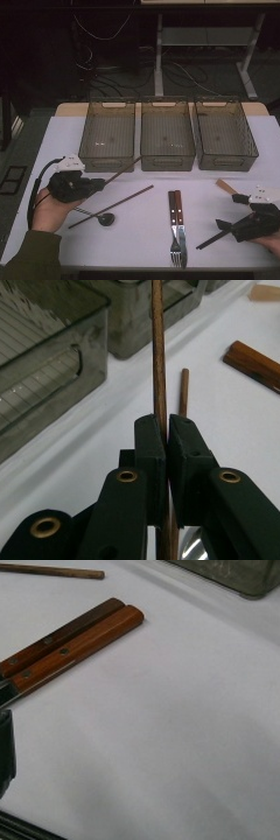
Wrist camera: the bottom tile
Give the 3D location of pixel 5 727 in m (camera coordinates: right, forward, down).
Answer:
(-0.038, 0.081, 0.008)

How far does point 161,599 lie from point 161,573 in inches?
1.53

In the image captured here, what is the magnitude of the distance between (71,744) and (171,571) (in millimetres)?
173

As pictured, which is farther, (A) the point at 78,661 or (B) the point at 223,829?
(A) the point at 78,661

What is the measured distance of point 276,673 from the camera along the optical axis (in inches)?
6.69

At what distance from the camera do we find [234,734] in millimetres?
148

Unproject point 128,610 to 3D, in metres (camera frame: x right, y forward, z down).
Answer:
(-0.008, 0.203, -0.061)

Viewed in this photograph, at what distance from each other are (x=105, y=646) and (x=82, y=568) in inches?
4.56

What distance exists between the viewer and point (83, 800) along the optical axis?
0.13 metres

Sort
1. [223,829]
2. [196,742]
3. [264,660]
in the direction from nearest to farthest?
[223,829], [196,742], [264,660]

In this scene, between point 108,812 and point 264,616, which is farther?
point 264,616

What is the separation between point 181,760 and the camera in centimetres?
14.2

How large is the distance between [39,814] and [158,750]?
2.46 inches

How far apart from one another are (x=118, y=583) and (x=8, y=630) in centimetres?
9.7

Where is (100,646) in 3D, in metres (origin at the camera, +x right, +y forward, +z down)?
(-0.026, 0.192, -0.035)

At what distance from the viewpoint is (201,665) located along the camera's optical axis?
0.18 metres

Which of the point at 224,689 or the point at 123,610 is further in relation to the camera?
the point at 123,610

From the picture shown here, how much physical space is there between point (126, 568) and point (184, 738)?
17.7 centimetres

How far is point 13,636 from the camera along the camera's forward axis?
0.706 ft

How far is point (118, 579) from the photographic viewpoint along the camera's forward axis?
25.0cm

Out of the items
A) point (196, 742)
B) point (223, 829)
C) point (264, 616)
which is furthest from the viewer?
point (264, 616)

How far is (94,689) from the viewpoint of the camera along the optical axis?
175 mm

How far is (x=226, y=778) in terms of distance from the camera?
135 millimetres
